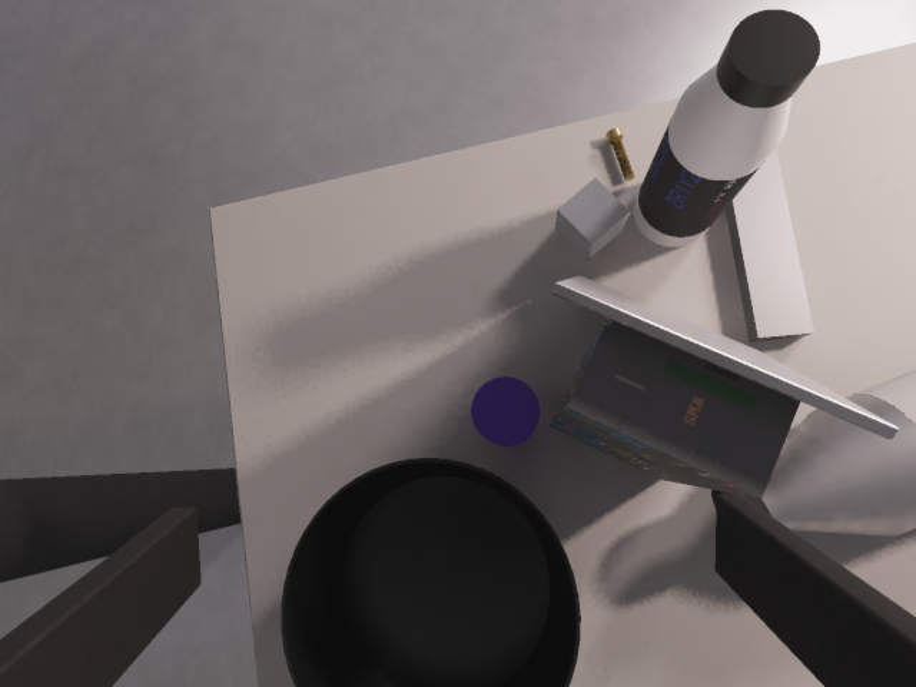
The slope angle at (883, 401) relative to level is 57 deg.
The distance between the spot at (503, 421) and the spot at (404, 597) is 11cm.
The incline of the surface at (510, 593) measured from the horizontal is 0 deg.
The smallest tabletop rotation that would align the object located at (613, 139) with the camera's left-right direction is 75 deg.
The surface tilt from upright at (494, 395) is 90 deg.
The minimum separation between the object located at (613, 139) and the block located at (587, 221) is 2cm.
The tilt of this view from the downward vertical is 13 deg.
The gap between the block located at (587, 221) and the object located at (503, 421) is 8cm.
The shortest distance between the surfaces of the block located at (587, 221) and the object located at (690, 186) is 1cm.
